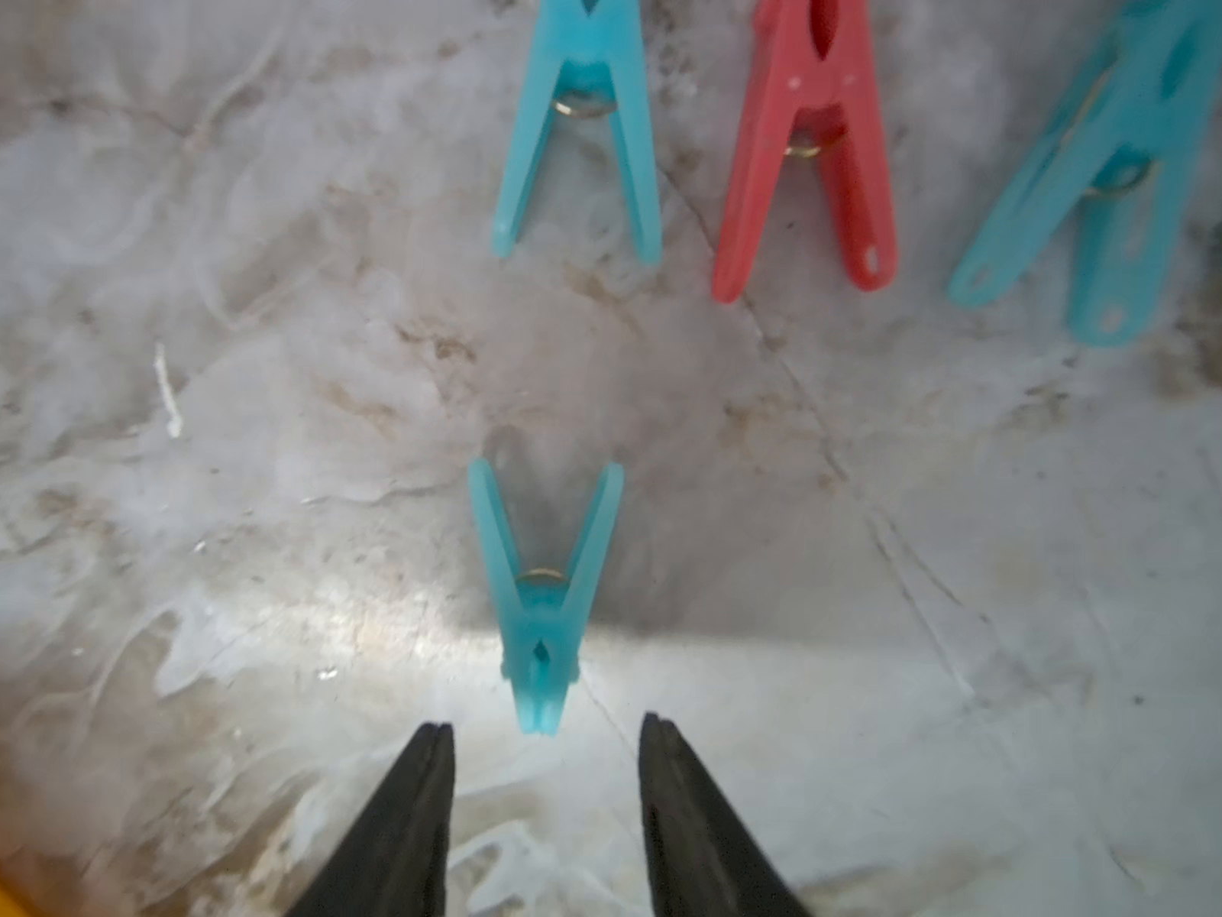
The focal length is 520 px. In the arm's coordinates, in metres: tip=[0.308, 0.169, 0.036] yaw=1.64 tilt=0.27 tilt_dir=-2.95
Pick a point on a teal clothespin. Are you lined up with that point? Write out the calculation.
Teal clothespin: pixel (541, 587)
Spot straight below the gripper: (555, 704)
Gap right in the picture ≈ -0.003 m
Gap up in the picture ≈ 0.022 m
Picture right, in the arm's axes = (cos(yaw), sin(yaw)) = (cos(1.64), sin(1.64)) = (-0.069, 0.998)
Picture up, in the arm's axes = (-sin(yaw), cos(yaw)) = (-0.998, -0.069)
Move = gap right × picture right + gap up × picture up = -0.003 × (-0.069, 0.998) + 0.022 × (-0.998, -0.069) = (-0.022, -0.005) m
New position = tip + move = (0.308, 0.169) + (-0.022, -0.005) = (0.286, 0.164) m
Length of the move = √((-0.022)² + (-0.005)²) = 0.023 m
Lined up (within 0.02 m)? 0.023 ≥ 0.02, so no
